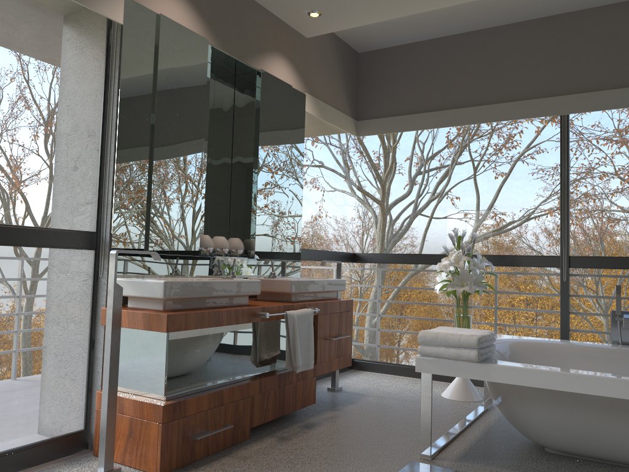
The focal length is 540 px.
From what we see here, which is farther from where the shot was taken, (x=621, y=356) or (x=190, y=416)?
(x=621, y=356)

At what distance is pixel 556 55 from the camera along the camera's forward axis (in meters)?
4.32

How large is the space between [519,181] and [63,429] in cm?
572

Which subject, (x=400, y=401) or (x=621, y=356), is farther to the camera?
(x=400, y=401)

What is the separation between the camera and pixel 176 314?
249 centimetres

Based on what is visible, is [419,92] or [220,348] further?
[419,92]

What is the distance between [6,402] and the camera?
623 cm

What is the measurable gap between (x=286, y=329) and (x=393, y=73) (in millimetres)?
2903

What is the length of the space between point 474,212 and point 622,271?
102 ft

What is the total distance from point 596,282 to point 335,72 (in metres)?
31.8

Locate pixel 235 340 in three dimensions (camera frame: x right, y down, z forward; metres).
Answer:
(-0.42, 0.59, 2.92)

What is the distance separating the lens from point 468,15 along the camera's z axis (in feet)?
14.4

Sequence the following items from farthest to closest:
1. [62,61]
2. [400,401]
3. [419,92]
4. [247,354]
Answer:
[62,61], [419,92], [400,401], [247,354]

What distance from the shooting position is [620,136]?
13.6 meters

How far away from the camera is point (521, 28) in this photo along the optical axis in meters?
4.47

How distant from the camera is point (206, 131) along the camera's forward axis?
367 centimetres

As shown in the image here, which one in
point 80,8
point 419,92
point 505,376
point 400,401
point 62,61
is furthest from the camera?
point 80,8

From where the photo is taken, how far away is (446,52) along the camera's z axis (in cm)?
478

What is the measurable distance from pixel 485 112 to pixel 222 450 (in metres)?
3.36

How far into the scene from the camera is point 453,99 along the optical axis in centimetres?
472

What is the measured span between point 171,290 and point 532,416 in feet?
6.23

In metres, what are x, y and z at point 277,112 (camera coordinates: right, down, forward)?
(-0.27, -0.87, 3.99)

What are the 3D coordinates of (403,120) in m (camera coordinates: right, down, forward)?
(0.80, -1.00, 4.93)
